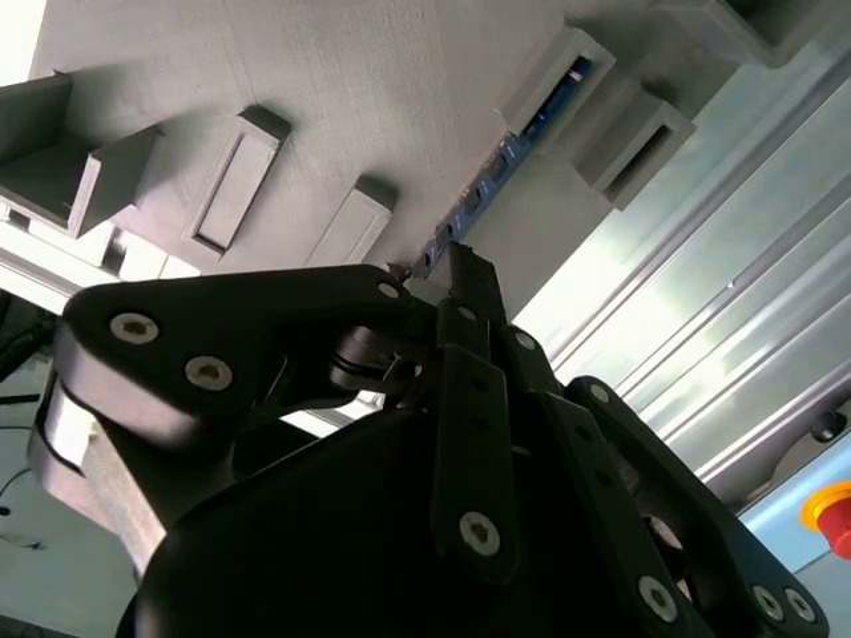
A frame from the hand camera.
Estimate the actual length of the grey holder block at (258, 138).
Probably 5.9 cm.
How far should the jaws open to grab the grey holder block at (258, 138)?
The grey holder block at (258, 138): about 1.7 cm.
